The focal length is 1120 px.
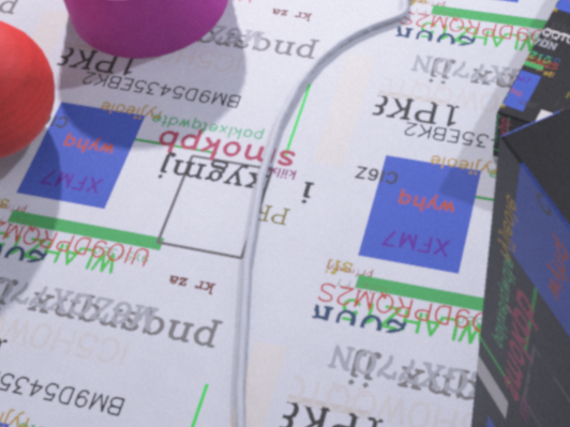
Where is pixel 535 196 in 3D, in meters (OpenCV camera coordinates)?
(0.072, -0.005, 0.318)

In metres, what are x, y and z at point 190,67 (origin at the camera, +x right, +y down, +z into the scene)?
(-0.054, -0.083, 0.640)

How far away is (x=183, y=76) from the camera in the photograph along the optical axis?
2.089 ft

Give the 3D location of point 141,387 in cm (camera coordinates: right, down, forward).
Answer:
(-6.7, 8.2, 52.9)

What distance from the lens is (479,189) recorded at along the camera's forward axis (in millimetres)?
574

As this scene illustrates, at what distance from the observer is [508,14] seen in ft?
2.10

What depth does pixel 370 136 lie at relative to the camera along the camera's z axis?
60.0cm

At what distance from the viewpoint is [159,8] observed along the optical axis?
61.7 cm

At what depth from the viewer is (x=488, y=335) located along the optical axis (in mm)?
419

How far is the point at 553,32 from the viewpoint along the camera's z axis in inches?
22.71

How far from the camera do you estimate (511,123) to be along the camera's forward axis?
552 millimetres

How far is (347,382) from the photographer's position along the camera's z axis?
520 millimetres
